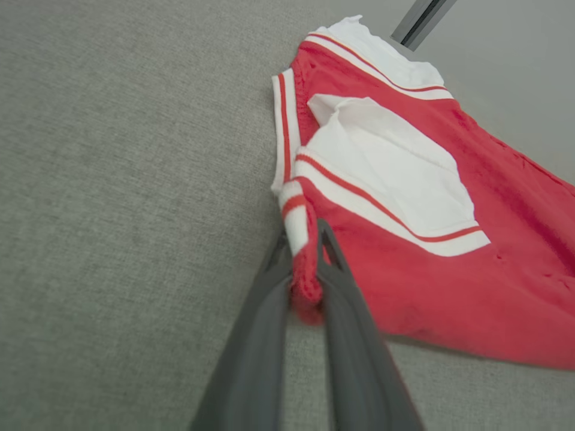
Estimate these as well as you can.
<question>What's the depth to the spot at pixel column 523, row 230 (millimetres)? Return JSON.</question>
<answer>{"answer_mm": 227}</answer>
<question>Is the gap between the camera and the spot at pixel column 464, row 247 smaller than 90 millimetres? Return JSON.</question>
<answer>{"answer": false}</answer>
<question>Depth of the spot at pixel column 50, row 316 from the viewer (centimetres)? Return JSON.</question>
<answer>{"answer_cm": 10.8}</answer>
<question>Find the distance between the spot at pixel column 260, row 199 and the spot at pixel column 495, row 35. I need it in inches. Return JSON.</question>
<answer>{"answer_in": 29.1}</answer>
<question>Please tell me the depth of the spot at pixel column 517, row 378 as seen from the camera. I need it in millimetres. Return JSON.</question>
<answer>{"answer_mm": 171}</answer>
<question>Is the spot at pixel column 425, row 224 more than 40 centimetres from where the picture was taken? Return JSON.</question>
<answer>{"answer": false}</answer>
